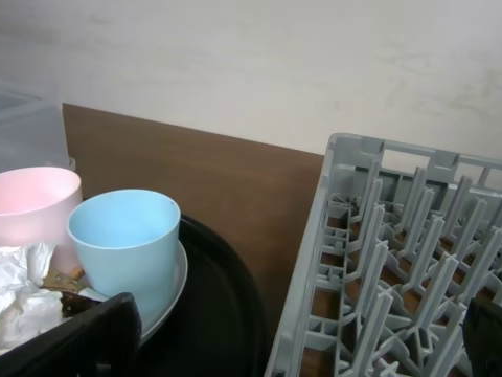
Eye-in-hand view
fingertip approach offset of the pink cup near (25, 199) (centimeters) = 18.9
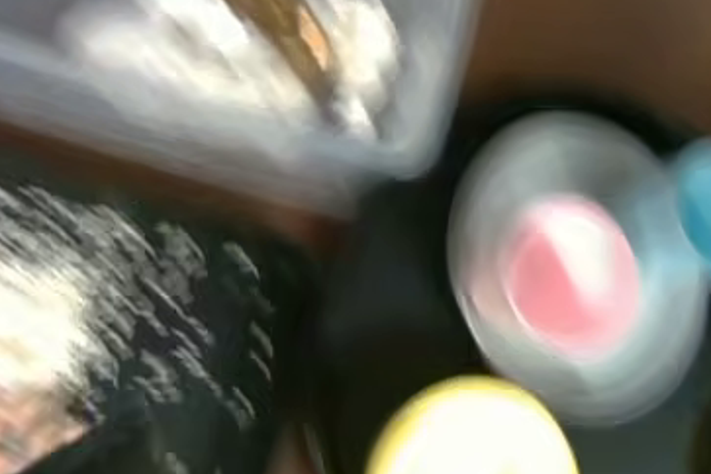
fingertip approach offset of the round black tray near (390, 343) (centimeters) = 23.8
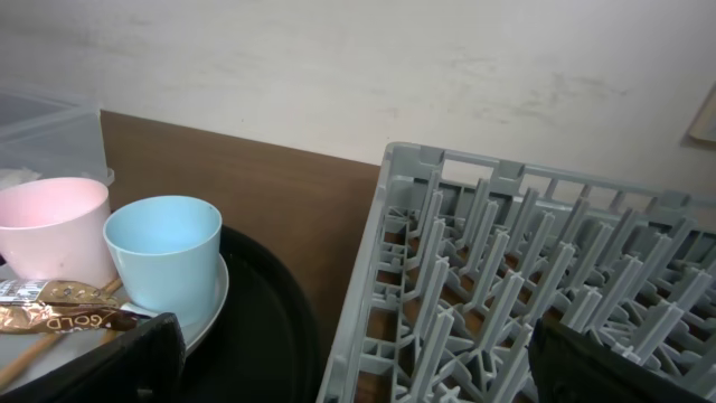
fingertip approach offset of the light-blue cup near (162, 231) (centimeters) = 18.3
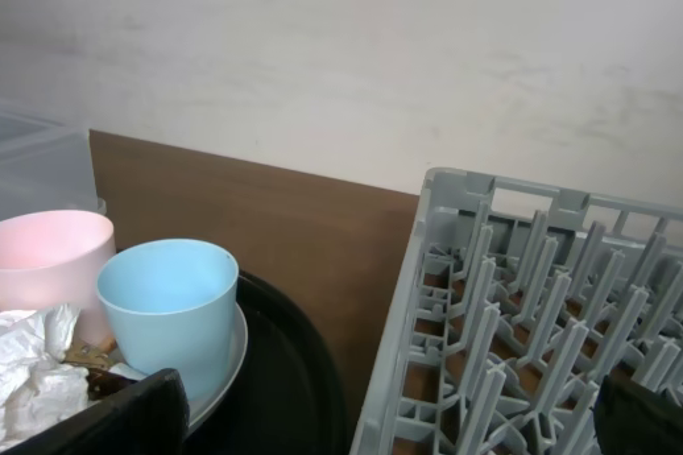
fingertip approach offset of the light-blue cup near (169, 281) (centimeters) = 18.4
